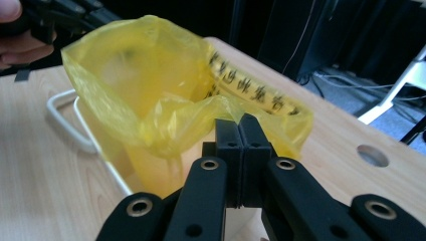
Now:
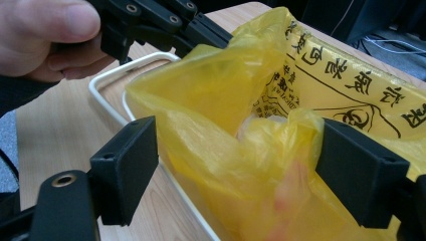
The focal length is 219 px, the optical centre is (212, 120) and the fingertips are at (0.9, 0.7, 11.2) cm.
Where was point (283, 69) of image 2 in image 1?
[211, 87]
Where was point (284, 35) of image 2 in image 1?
[208, 62]
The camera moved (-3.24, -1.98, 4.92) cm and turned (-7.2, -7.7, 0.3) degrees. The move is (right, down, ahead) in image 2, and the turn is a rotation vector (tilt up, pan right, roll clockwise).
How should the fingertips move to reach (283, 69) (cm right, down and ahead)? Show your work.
In image 1: (211, 87)
Lens distortion: small
Without the rotation = (211, 87) rotated by (7.2, 7.7, -0.3) degrees = (241, 58)
Shift in x = 241 − 283 = -42 px
Pixels from centre = 241 − 212 = 29 px
Depth = (focal length × move right − pixels from centre × move ahead) ÷ shift = (219 × (-3.24) − 29 × 4.92) ÷ (-42) = (-709.56 − 142.68) ÷ (-42) = -852.24 ÷ (-42) = 20.3 cm
Right of the camera = (x − centre x) × depth ÷ focal length = (283 − 212) × 20.3 ÷ 219 = 6.6 cm
Down from the camera = (y − centre y) × depth ÷ focal length = (69 − 120) × 20.3 ÷ 219 = -4.7 cm
From the fingertips = (right, down, depth) − fingertips = (6.6, -4.7, 20.3) − (0.9, 0.7, 11.2) = (5.7, -5.4, 9.1) cm
Between the fingers? no
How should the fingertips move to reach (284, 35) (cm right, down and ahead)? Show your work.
In image 1: (208, 62)
Lens distortion: small
Without the rotation = (208, 62) rotated by (7.2, 7.7, -0.3) degrees = (238, 31)
Shift in x = 238 − 284 = -46 px
Pixels from centre = 238 − 212 = 26 px
Depth = (focal length × move right − pixels from centre × move ahead) ÷ shift = (219 × (-3.24) − 26 × 4.92) ÷ (-46) = (-709.56 − 127.92) ÷ (-46) = -837.48 ÷ (-46) = 18.2 cm
Right of the camera = (x − centre x) × depth ÷ focal length = (284 − 212) × 18.2 ÷ 219 = 6.0 cm
Down from the camera = (y − centre y) × depth ÷ focal length = (35 − 120) × 18.2 ÷ 219 = -7.1 cm
From the fingertips = (right, down, depth) − fingertips = (6.0, -7.1, 18.2) − (0.9, 0.7, 11.2) = (5.1, -7.8, 7.0) cm
Between the fingers? no
